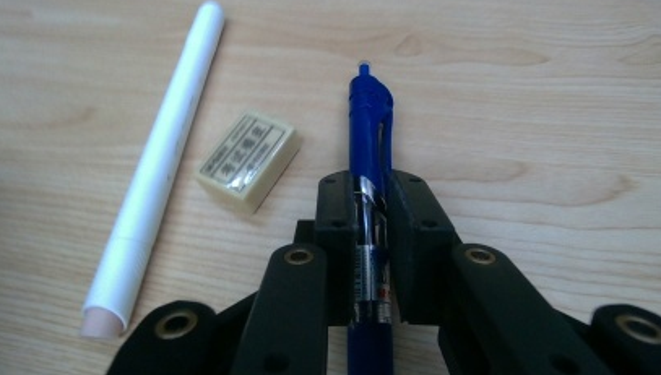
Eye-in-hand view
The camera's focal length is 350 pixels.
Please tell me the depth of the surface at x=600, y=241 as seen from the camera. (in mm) 110 mm
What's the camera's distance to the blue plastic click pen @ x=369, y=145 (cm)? 10.7 cm
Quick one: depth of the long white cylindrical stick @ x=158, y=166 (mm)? 124 mm
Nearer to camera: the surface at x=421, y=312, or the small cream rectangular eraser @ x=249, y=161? the surface at x=421, y=312
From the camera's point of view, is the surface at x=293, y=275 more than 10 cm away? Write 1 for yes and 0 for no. 0
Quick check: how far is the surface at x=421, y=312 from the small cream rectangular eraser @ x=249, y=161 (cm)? 7.3 cm
